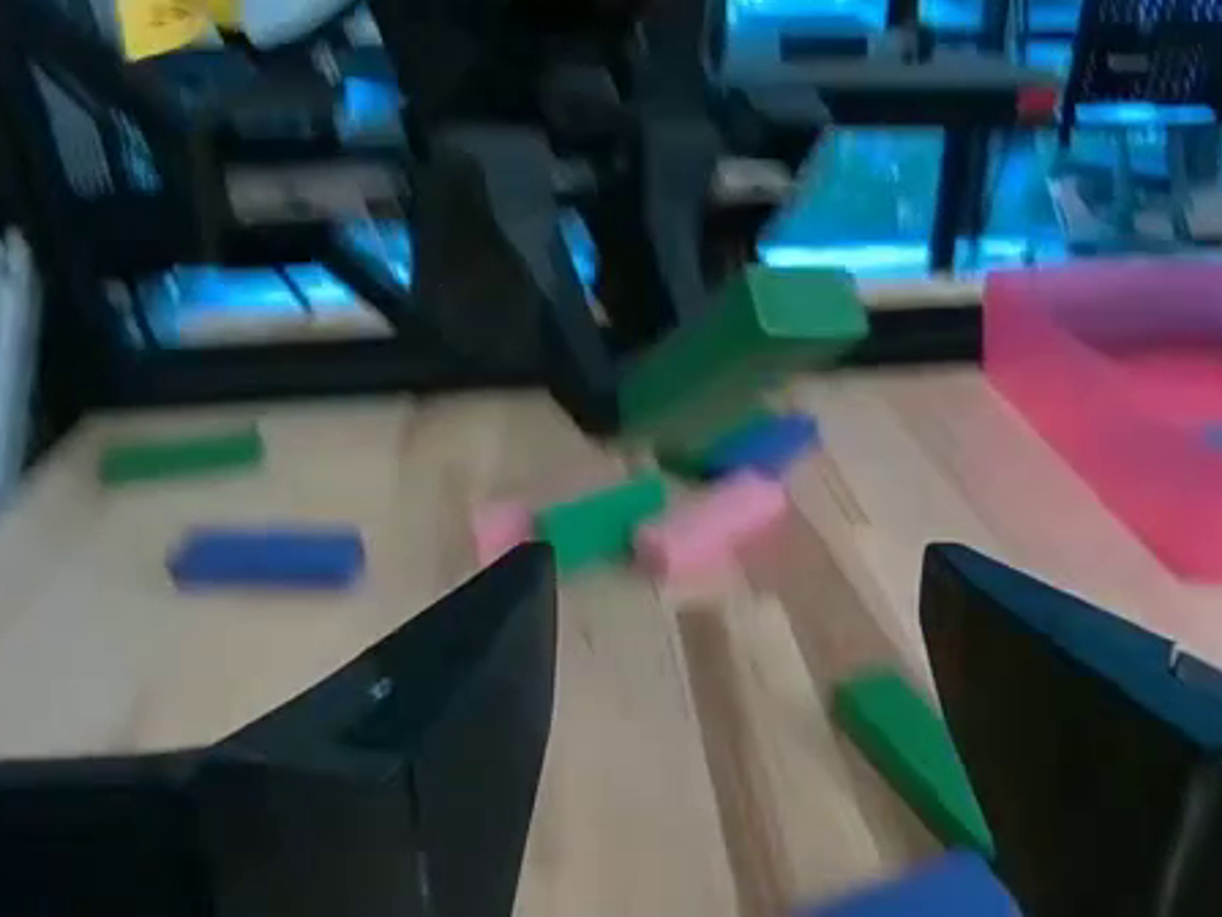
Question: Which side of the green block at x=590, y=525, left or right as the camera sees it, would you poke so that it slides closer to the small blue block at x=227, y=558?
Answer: right

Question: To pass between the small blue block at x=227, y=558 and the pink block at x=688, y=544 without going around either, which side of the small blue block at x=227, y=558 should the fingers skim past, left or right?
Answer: right

